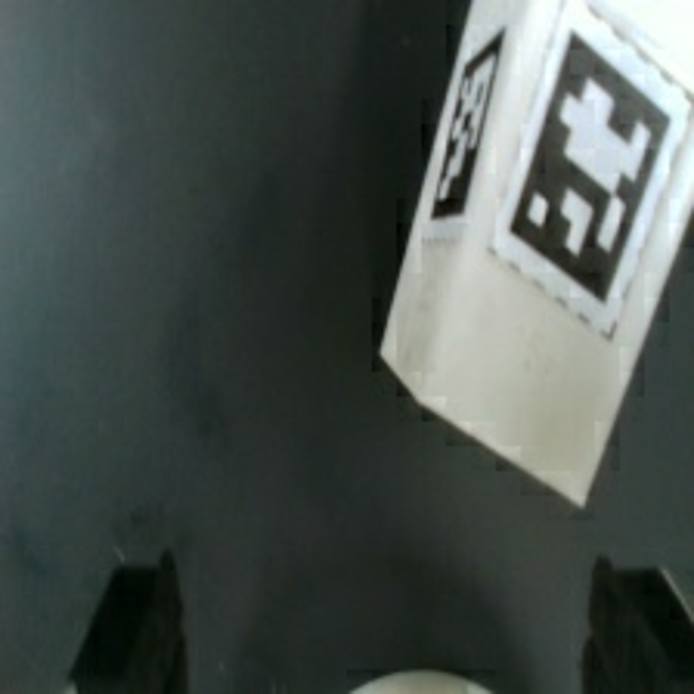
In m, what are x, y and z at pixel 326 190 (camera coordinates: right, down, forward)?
(-0.006, -0.020, 0.115)

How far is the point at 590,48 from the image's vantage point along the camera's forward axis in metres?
0.079

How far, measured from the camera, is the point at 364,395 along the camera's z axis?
12.5cm

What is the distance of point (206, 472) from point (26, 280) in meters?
0.049

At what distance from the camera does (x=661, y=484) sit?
13.4cm

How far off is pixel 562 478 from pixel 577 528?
51mm

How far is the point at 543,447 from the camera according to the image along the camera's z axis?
9.1 centimetres

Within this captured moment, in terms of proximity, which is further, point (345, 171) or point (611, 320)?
point (345, 171)

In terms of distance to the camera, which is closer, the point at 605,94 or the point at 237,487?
the point at 605,94

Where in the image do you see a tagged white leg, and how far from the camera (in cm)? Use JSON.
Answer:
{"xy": [528, 255], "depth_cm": 8.5}

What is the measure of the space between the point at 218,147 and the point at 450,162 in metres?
0.052

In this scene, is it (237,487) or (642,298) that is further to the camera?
(237,487)

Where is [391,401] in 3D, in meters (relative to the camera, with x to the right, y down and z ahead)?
(0.010, 0.009, 0.126)

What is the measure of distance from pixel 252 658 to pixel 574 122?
4.44 inches

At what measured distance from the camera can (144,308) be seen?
118mm

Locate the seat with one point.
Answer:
(419, 680)

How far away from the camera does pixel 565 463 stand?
9.2 cm

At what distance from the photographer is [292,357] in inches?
4.83

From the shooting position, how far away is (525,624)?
0.464 ft
